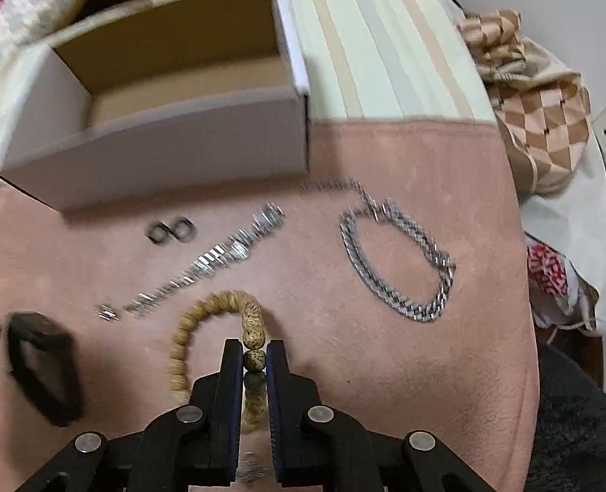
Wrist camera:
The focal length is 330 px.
which one is more distant pixel column 269, row 115 or pixel column 352, row 101
pixel column 352, row 101
Please tell me the depth of pixel column 196, row 435 as seen from the camera. (in mm) Digits only.
65
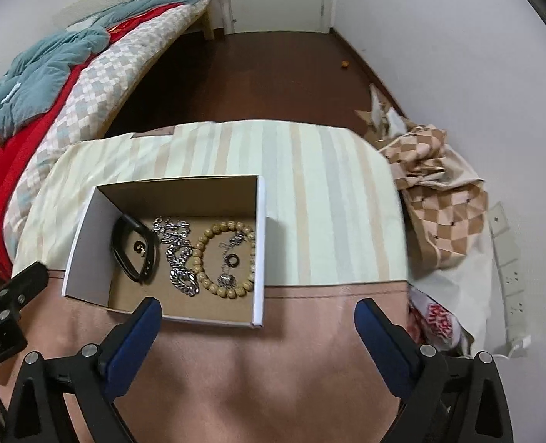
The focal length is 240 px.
which one is more distant pixel column 138, row 72 or pixel column 299, row 92
pixel column 299, row 92
Please tell me the depth of pixel column 232, row 48 as seen from the camera. (in mm) Digits only.
1421
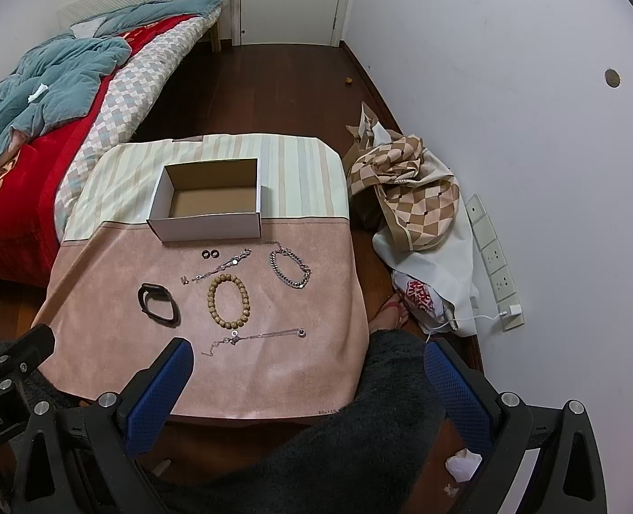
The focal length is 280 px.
which one is more distant pixel column 397, row 322 or pixel column 187, row 108
pixel column 187, row 108
Please tell me the depth of pixel column 269, row 184 as seen from the camera. (in mm) Digits only.
506
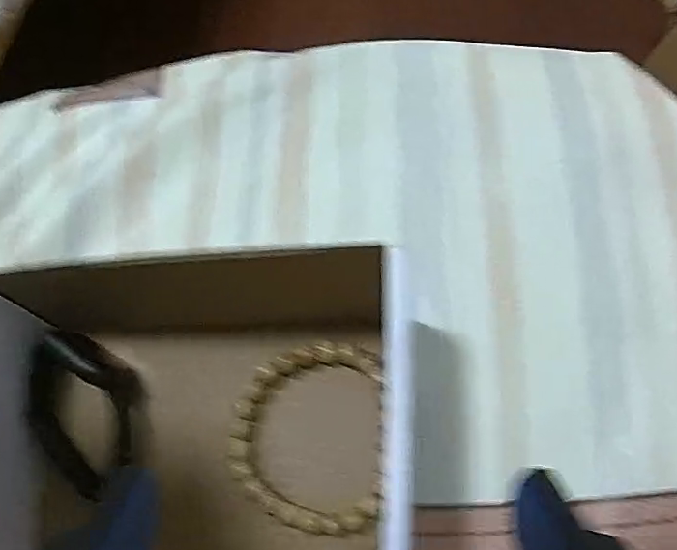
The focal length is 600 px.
which one is more distant pixel column 210, row 184 or pixel column 112, row 539
pixel column 210, row 184
Please tell me the depth of pixel column 251, row 60 as seen from the camera. (in mm) Digits only.
322
